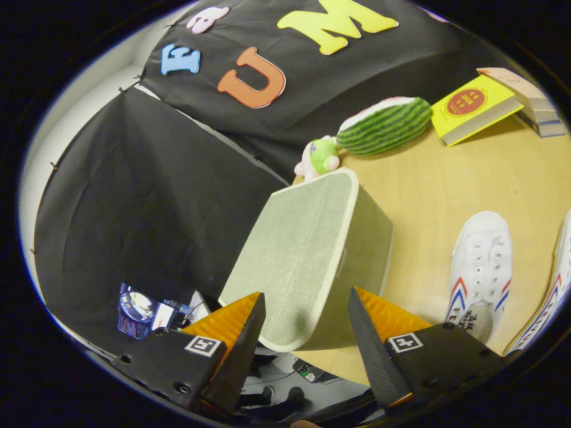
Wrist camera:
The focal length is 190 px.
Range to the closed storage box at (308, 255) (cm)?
19.6

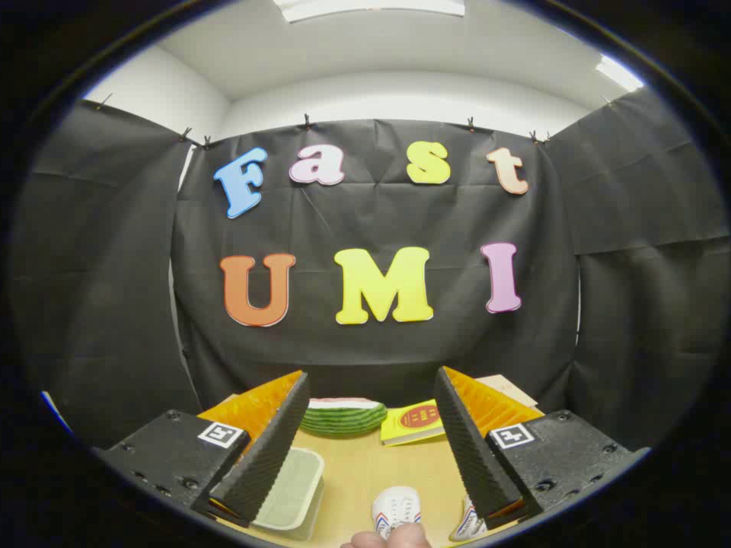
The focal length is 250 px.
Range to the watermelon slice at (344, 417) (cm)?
55.9

